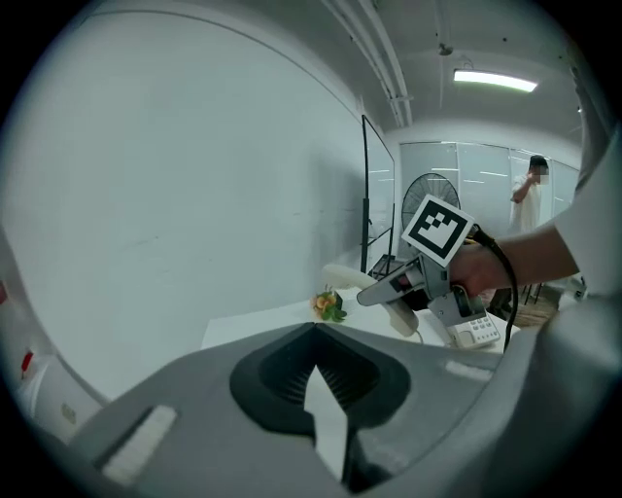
Tell me how far into the scene the spot at pixel (325,312) sits, measured from the camera.
=> 0.415 m
Is the spot at pixel (397,305) more in the foreground than the spot at pixel (415,175)? Answer yes or no.
=> yes
How far away from the viewer does the spot at pixel (371,219) sit?
=> 0.957 m
I'm trying to figure out if the spot at pixel (348,195) or the spot at pixel (266,305) is closer to the camera. Which?
=> the spot at pixel (266,305)
Is it more than 0.2 m from the camera to the spot at pixel (312,387)? Answer yes or no.
=> yes
For the log: distance between the spot at pixel (397,305) and the spot at pixel (325,312)?
=> 0.263 m
